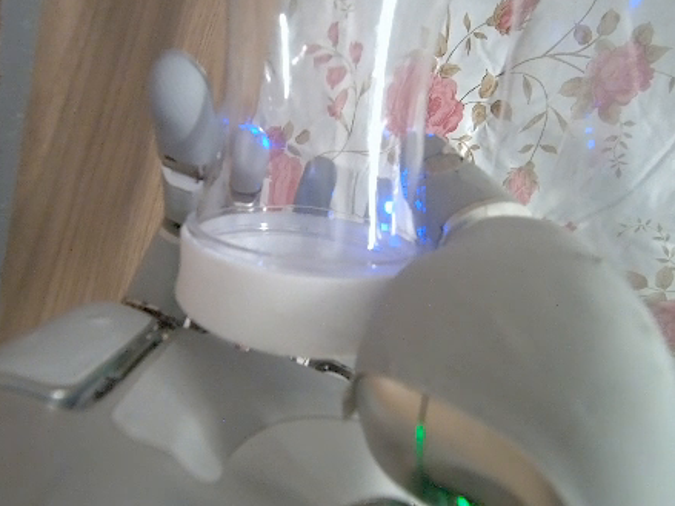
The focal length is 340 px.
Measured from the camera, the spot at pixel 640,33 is 37.6 cm away.
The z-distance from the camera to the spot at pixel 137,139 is 28.1 cm.
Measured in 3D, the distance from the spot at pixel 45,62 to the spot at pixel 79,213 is 10.1 cm.
